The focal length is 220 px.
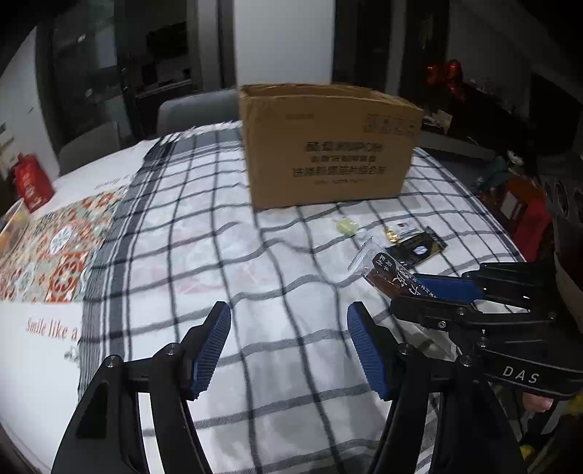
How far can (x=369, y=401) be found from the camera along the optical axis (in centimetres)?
14.3

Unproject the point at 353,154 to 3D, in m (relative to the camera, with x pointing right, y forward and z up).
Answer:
(0.081, 0.252, 0.116)

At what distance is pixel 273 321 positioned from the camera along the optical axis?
19.5 centimetres

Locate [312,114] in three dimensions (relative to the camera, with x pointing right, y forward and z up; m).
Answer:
(0.025, 0.206, 0.141)

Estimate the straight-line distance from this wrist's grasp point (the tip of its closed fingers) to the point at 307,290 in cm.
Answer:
8.9

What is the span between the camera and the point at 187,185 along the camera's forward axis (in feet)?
1.16

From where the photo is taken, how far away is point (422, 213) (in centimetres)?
30.5

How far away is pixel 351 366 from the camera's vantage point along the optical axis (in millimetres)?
165

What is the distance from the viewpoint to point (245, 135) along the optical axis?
21.6cm

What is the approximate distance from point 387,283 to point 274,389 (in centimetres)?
11.9

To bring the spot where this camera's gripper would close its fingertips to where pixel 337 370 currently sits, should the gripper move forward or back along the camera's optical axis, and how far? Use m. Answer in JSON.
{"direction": "forward", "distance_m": 0.033}

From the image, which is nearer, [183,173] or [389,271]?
[389,271]

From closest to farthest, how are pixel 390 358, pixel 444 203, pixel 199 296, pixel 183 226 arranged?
pixel 390 358 < pixel 199 296 < pixel 183 226 < pixel 444 203

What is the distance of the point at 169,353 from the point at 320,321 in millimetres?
147

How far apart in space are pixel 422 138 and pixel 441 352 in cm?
247.4

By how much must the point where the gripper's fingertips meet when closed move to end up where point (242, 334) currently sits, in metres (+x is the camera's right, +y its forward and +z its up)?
(-0.041, 0.055, -0.042)

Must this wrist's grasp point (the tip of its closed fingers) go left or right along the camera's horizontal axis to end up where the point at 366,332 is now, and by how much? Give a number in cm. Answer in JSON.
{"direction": "right", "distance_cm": 3.4}

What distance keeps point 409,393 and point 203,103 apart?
81.1cm

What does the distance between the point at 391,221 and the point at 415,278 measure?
0.17 meters

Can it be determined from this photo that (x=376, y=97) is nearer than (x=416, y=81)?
Yes

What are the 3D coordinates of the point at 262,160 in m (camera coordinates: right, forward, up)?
(-0.030, 0.238, 0.098)

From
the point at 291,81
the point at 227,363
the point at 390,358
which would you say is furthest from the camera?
the point at 291,81

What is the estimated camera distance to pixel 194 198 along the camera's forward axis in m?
0.32

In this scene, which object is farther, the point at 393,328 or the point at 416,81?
the point at 416,81

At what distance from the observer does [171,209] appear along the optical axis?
1.004ft

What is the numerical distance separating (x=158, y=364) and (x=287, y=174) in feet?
0.79

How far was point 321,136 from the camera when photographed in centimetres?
22.8
